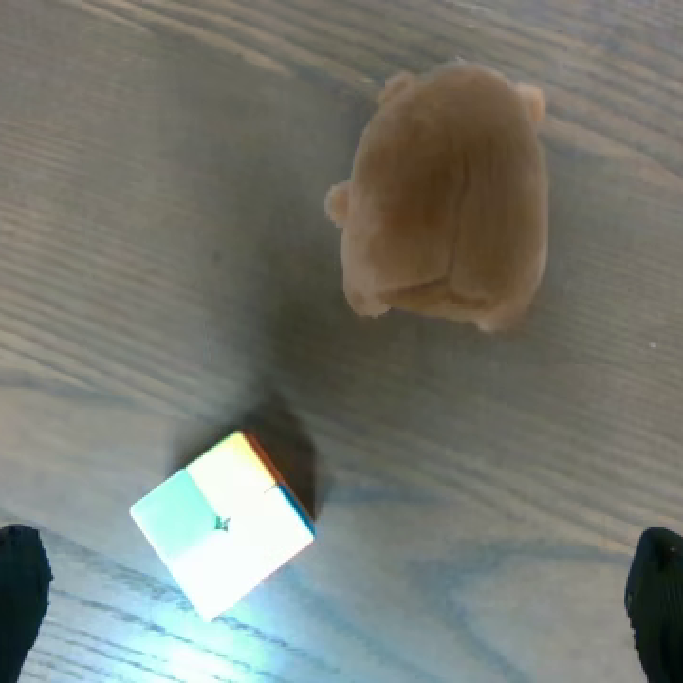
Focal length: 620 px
If the small multicoloured cube at (x=221, y=518) tows the plush behind it, which way is the pair heading in the image, left or right?
A) right
B) left
=> B
If the small multicoloured cube at (x=221, y=518) is tapped gently on its left side as the camera sees it, so it shifts a bit, are the plush and the small multicoloured cube at (x=221, y=518) closer together or further apart afterwards?
A) further apart
B) closer together
=> B
